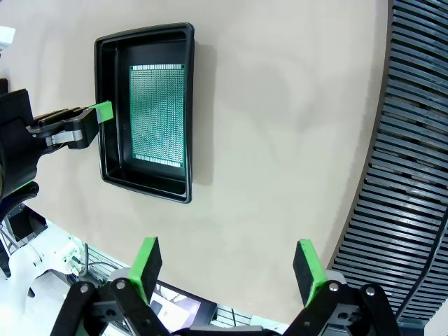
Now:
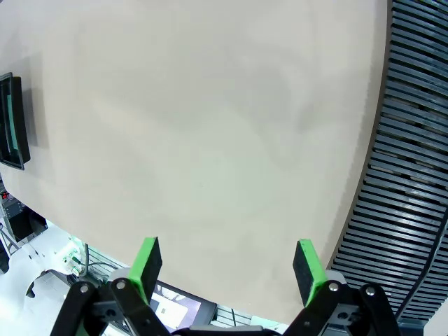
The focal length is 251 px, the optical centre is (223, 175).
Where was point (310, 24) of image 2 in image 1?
[310, 22]
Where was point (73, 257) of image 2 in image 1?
[72, 257]
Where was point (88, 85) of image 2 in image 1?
[87, 84]
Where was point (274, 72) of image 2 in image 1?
[274, 71]
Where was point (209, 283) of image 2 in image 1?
[209, 282]
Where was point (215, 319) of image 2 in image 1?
[215, 319]
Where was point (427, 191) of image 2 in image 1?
[428, 190]
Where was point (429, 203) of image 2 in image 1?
[430, 202]
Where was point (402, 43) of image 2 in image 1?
[404, 42]
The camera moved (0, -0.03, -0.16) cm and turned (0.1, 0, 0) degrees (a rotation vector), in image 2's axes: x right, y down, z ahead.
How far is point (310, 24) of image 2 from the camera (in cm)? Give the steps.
Match in image 1: (310, 22)
Lens distortion: too large to triangulate
Depth ≈ 19.0 cm
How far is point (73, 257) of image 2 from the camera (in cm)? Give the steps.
Match in image 1: (72, 257)
Lens distortion: too large to triangulate
Depth ≈ 71.7 cm
